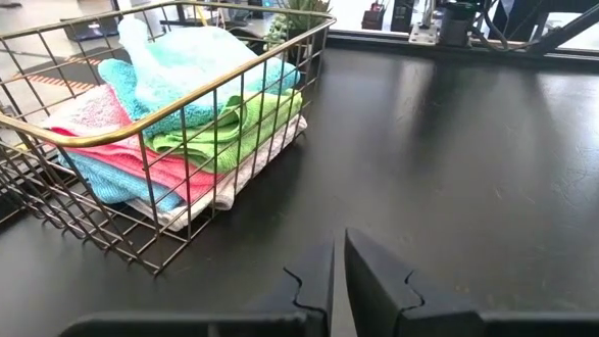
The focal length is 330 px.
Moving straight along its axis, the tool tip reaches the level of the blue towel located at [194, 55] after 239 millimetres.
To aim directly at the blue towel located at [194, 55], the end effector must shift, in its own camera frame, up.
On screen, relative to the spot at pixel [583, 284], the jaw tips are higher.
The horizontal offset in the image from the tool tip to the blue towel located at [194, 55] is 120 millimetres to the left.
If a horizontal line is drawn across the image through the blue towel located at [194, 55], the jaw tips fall below it.
